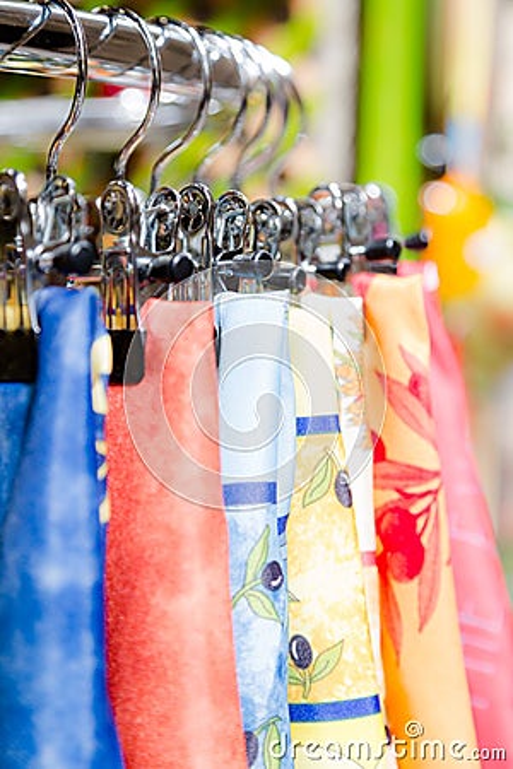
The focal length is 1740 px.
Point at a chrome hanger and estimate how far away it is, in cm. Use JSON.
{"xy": [127, 234], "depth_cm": 63.3}
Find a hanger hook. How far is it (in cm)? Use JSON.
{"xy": [200, 105], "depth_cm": 74.0}
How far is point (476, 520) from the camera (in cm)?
74.4
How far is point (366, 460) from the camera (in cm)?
70.2
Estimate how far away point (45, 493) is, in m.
0.575
